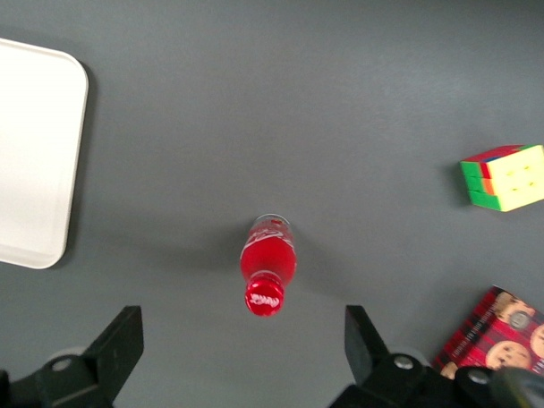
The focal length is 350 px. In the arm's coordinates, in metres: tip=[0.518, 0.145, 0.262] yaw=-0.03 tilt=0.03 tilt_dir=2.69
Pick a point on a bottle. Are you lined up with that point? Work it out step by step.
Bottle: at (267, 265)
Spot straight below the gripper: (260, 210)
Gap right in the picture ≈ 0.010 m
Gap up in the picture ≈ -0.020 m
Picture right, in the arm's axes = (cos(yaw), sin(yaw)) = (cos(-0.03), sin(-0.03)) = (1.000, -0.030)
Picture up, in the arm's axes = (-sin(yaw), cos(yaw)) = (0.030, 1.000)
Move = gap right · picture right + gap up · picture up = 0.010 · (1.000, -0.030) + (-0.020) · (0.030, 1.000) = (0.009, -0.020) m
Target = tip + move = (0.518, 0.145) + (0.009, -0.020) = (0.527, 0.125) m
Length of the move = √(0.009² + (-0.020)²) = 0.022 m
Lined up (within 0.02 m)? 0.022 ≥ 0.02, so no
